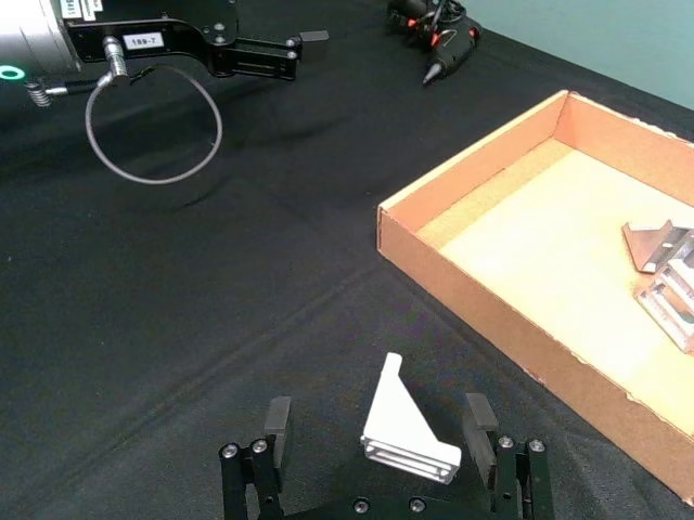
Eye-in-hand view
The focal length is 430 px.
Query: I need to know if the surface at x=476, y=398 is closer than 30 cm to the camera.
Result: yes
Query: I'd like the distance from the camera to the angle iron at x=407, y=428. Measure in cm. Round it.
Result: roughly 17 cm
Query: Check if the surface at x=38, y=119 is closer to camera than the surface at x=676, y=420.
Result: no
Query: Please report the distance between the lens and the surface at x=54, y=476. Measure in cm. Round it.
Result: roughly 20 cm
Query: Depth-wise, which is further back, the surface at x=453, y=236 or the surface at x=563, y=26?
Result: the surface at x=563, y=26
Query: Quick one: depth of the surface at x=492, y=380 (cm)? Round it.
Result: roughly 22 cm
